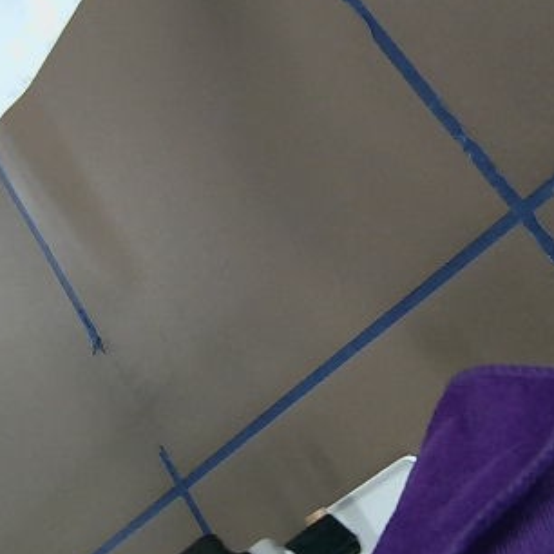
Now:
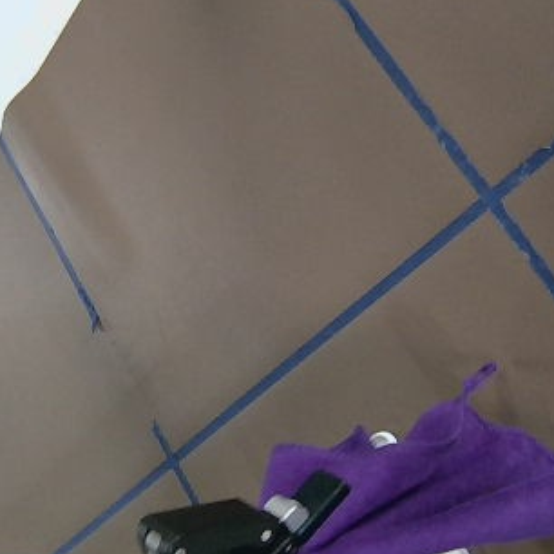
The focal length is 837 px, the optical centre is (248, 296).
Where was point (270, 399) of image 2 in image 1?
[286, 422]
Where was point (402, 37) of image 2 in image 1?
[423, 43]
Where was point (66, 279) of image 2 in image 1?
[64, 300]
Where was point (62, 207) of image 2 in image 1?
[59, 224]
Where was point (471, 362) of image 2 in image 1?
hidden
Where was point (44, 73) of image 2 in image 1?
[38, 85]
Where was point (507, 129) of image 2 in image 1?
[539, 138]
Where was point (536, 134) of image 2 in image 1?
out of view
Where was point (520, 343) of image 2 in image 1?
out of view
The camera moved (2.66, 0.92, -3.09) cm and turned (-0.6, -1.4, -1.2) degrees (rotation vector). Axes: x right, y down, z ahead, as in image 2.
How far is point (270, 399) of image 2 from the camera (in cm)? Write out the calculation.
In image 1: (286, 422)
Lens distortion: small
With the camera's turn undone = (286, 422) rotated by (0.6, 1.4, 1.2) degrees = (304, 414)
Parallax in x = 304 − 270 = 34 px
Pixels from centre = 304 − 248 = 56 px
Depth = (focal length × move right − pixels from centre × move ahead) / parallax = (837 × 2.66 − 56 × (-3.09)) / 34 = (2226.42 − (-173.04)) / 34 = 2399.46 / 34 = 70.6 cm
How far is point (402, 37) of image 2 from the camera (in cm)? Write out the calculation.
In image 1: (423, 43)
Lens distortion: small
With the camera's turn undone = (423, 43) rotated by (0.6, 1.4, 1.2) degrees = (450, 36)
Parallax in x = 450 − 402 = 48 px
Pixels from centre = 450 − 248 = 202 px
Depth = (focal length × move right − pixels from centre × move ahead) / parallax = (837 × 2.66 − 202 × (-3.09)) / 48 = (2226.42 − (-624.18)) / 48 = 2850.6 / 48 = 59.4 cm
